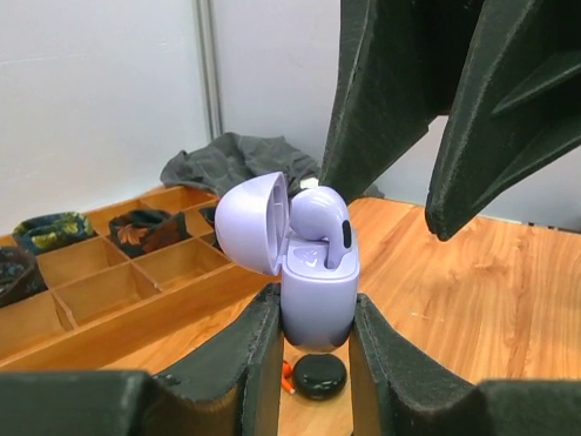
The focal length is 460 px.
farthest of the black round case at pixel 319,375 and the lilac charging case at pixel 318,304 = The black round case
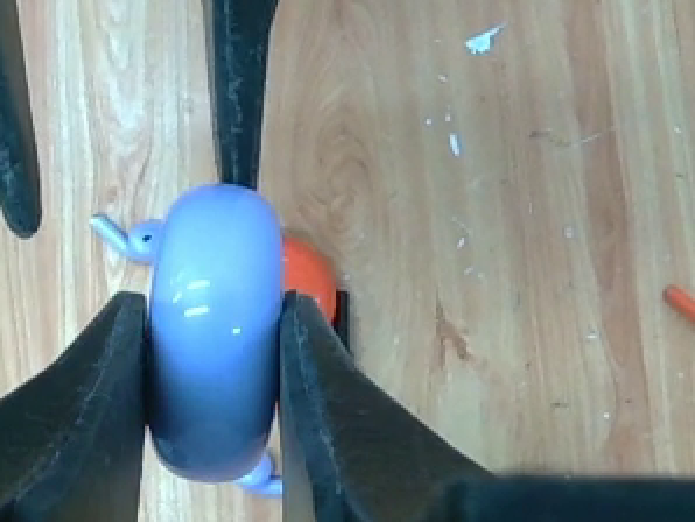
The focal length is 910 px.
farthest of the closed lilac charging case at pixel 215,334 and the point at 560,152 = The point at 560,152
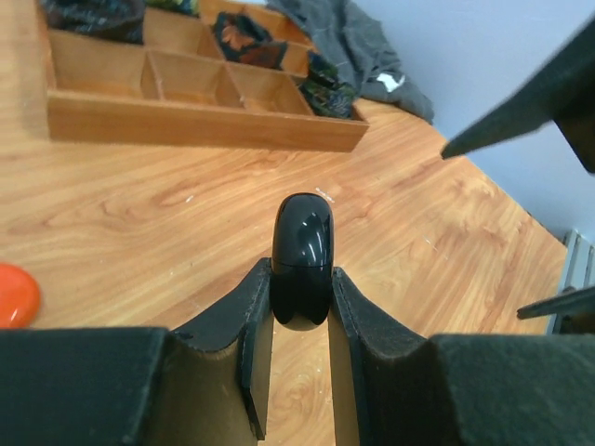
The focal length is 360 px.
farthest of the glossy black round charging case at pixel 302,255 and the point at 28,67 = The point at 28,67
